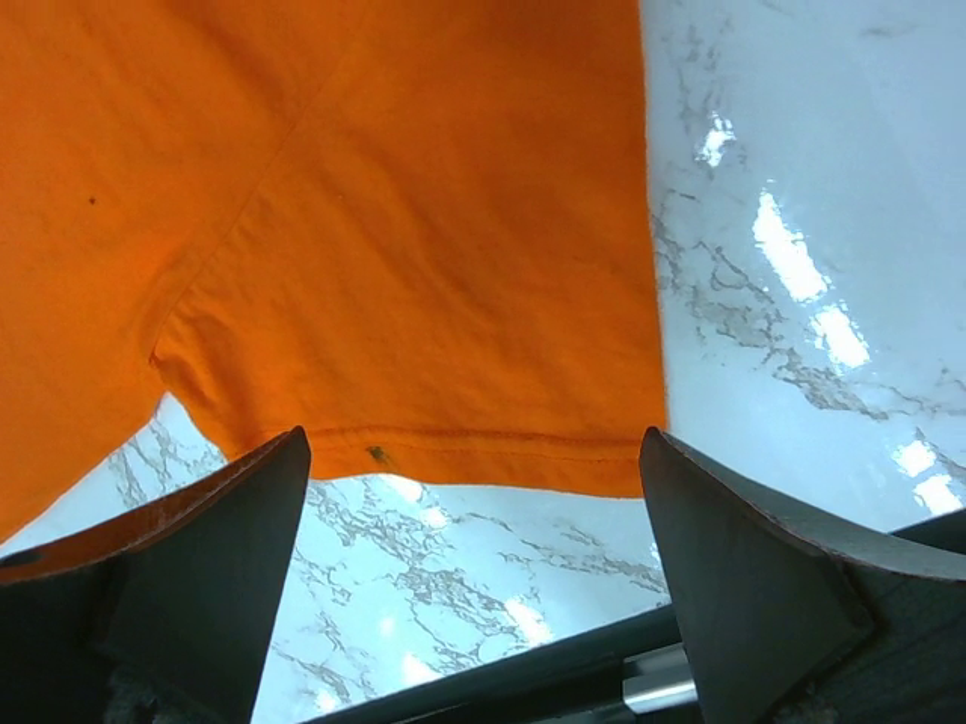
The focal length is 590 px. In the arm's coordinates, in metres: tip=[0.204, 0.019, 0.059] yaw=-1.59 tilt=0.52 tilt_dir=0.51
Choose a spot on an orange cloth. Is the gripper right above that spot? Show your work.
Orange cloth: pixel (350, 219)
Spot straight below the gripper: (514, 368)
Error right in the picture ≈ -0.052 m
Error up in the picture ≈ 0.045 m
Picture right, in the arm's axes = (cos(yaw), sin(yaw)) = (cos(-1.59), sin(-1.59)) = (-0.019, -1.000)
Picture up, in the arm's axes = (-sin(yaw), cos(yaw)) = (1.000, -0.019)
Move = error right × picture right + error up × picture up = -0.052 × (-0.019, -1.000) + 0.045 × (1.000, -0.019) = (0.046, 0.051) m
New position = tip + move = (0.204, 0.019) + (0.046, 0.051) = (0.250, 0.070) m
Length of the move = √(0.046² + 0.051²) = 0.069 m
Lined up (within 0.02 m)? 0.069 ≥ 0.02, so no
